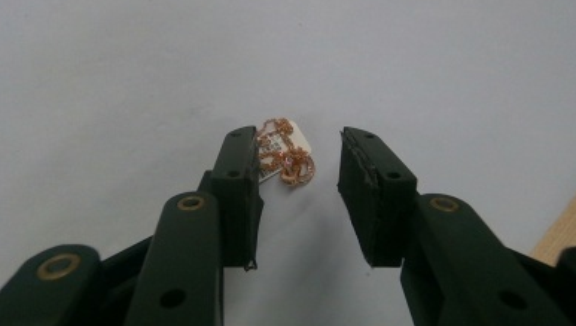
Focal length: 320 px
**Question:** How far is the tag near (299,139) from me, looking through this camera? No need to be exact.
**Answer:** 13cm

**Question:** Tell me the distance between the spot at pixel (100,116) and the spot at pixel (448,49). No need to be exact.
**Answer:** 15cm

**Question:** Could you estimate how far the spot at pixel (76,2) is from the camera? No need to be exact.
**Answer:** 13cm

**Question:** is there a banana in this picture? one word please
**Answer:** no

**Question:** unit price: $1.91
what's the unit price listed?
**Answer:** the unit price is $1.91.

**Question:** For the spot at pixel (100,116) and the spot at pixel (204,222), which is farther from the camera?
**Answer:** the spot at pixel (100,116)

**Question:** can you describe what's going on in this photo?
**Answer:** two dark gripper fingers reach in from the bottom of the frame over a plain pale surface. between them is a small white tag-like piece with a coppery chain bunched up on it. a bit of something light brown, maybe wood, shows at the right edge.

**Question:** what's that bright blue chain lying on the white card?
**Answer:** it's copper-coloured, not blue

